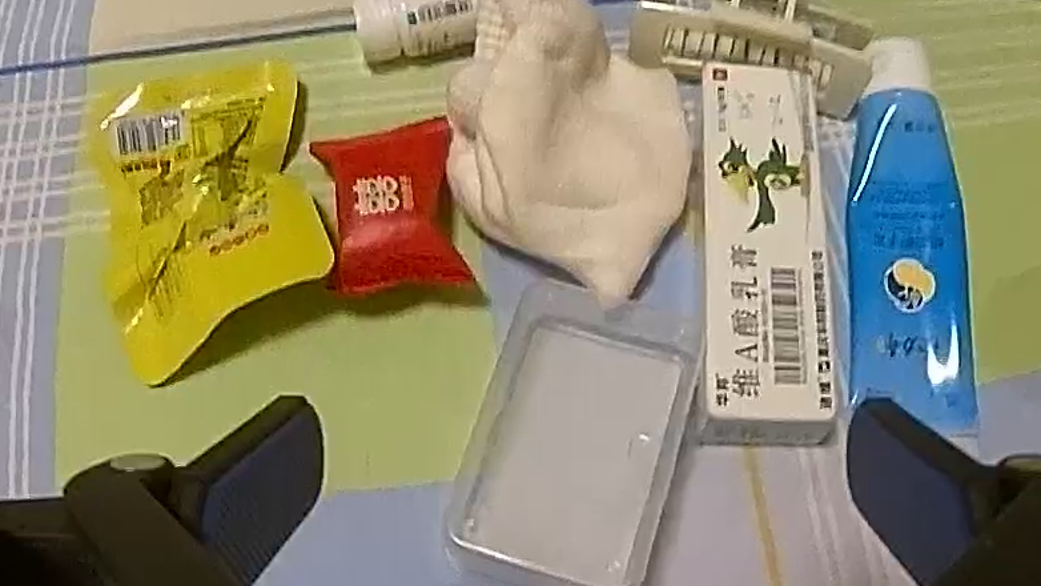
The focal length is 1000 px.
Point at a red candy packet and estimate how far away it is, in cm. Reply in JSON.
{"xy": [386, 177], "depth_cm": 31.1}
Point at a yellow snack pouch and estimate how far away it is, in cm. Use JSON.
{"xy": [209, 225], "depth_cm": 30.2}
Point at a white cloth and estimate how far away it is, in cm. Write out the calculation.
Position in the image: (571, 148)
Edge pixels: (458, 71), (685, 199)
Apparent size = sqrt((685 - 458)^2 + (199 - 71)^2) = 261 px
Actual size ≈ 8.4 cm
Depth = focal length * actual size / apparent size = 1000 * 8.4 / 261 = 32.2 cm
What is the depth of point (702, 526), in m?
0.28
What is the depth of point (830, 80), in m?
0.35
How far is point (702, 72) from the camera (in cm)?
33.8
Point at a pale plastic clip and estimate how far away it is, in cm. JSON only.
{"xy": [756, 15], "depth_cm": 32.9}
